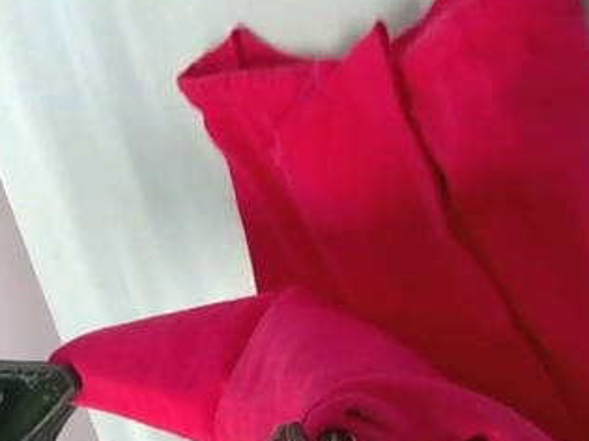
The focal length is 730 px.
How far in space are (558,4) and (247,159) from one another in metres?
0.190

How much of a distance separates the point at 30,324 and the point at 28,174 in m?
0.246

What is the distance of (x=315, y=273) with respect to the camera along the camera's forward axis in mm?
364

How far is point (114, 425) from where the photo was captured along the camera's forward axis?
2.458 ft

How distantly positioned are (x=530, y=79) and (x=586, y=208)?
0.144ft

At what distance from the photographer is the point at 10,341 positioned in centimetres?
83.4

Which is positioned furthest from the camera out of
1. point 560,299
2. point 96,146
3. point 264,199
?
point 96,146

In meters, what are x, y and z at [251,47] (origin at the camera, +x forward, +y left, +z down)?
(0.345, 0.020, -0.077)

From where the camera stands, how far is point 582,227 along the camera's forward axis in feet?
0.753

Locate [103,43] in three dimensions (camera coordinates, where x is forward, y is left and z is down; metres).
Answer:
(0.467, 0.118, -0.107)

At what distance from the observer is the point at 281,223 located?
37.5 cm

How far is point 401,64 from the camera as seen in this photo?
0.858 ft

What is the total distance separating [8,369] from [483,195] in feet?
0.743

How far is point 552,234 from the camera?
24.0 centimetres

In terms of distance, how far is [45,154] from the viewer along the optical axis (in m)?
0.624

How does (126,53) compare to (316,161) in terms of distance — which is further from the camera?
(126,53)

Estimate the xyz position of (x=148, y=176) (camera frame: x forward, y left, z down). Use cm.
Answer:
(48.4, 9.6, -2.6)

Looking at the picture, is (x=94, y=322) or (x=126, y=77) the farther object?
(x=94, y=322)

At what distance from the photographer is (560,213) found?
0.235 metres

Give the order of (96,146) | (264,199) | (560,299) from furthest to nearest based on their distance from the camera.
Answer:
(96,146) > (264,199) > (560,299)

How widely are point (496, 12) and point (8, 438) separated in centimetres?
26.8

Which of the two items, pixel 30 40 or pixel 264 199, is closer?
pixel 264 199

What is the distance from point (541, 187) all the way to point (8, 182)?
0.621m
